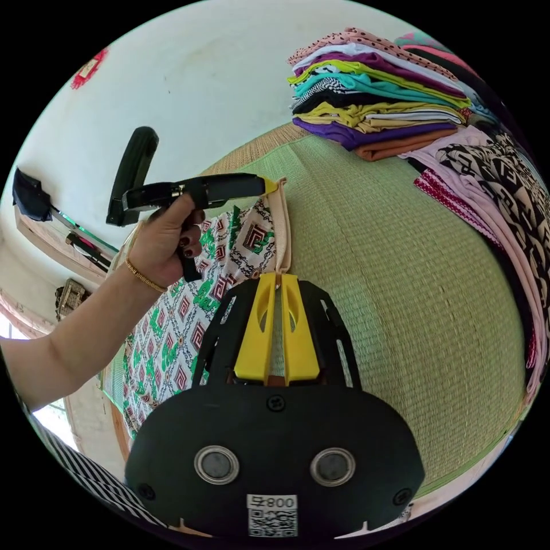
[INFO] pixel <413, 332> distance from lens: 10.7cm.
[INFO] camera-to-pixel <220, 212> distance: 34.0cm.
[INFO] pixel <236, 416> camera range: 3.9cm.
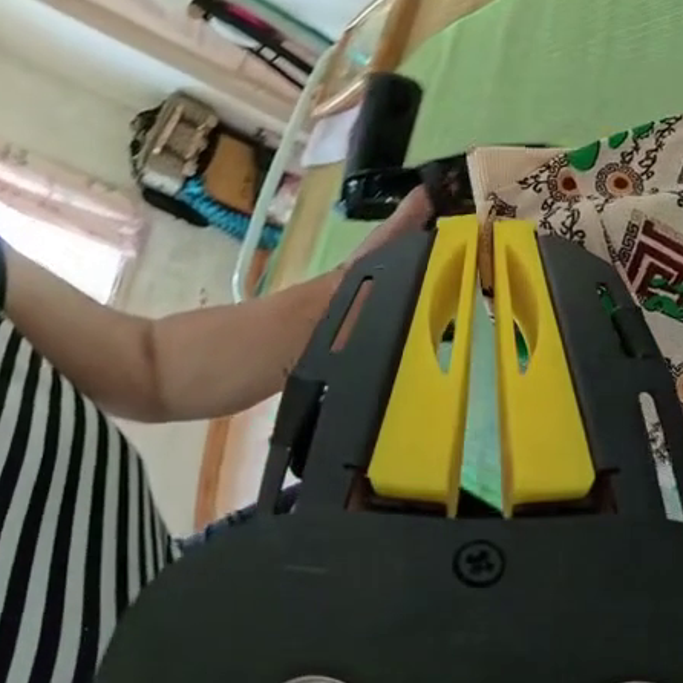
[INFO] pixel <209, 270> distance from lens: 307.7cm.
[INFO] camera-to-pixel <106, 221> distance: 266.2cm.
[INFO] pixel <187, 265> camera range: 302.2cm.
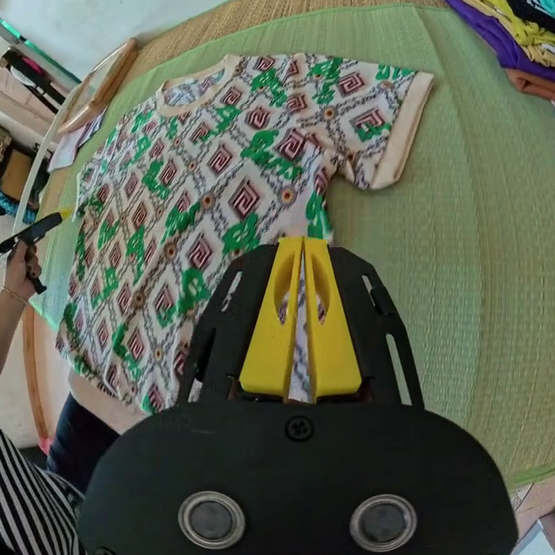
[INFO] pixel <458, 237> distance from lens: 17.0cm.
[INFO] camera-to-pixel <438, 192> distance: 17.9cm.
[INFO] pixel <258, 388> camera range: 6.4cm.
